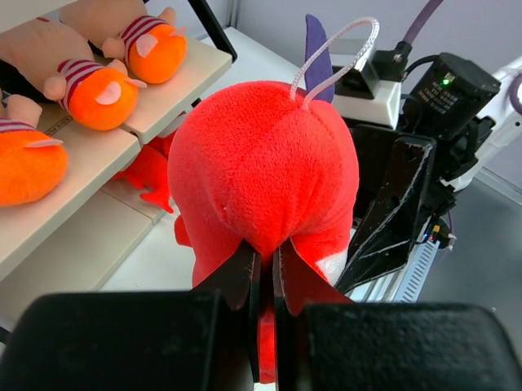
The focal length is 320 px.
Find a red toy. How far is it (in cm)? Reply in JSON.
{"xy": [263, 169], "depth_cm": 10.8}
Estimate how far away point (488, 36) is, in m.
0.67
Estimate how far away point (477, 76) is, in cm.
25.4
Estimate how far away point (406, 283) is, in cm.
62.7
